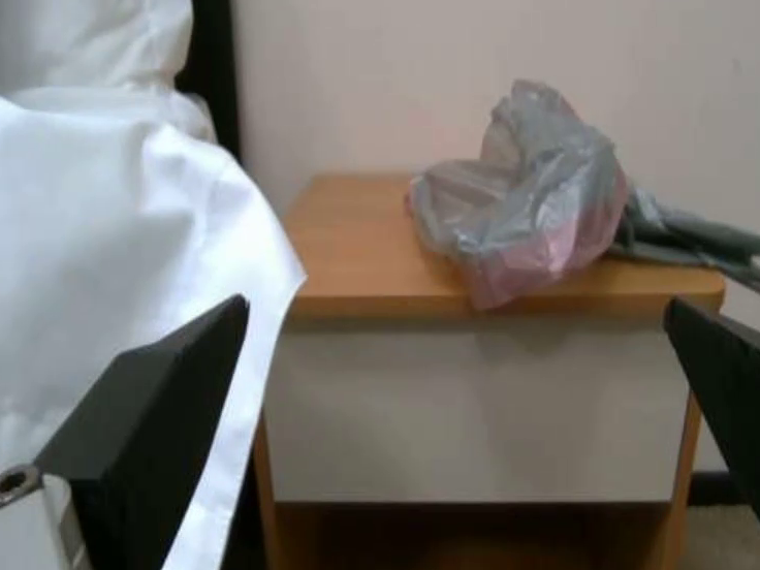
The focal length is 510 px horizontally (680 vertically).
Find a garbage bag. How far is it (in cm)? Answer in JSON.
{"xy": [523, 215], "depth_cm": 31.9}
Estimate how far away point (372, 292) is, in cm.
37.8
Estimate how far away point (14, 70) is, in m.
0.41
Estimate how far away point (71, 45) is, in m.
0.44
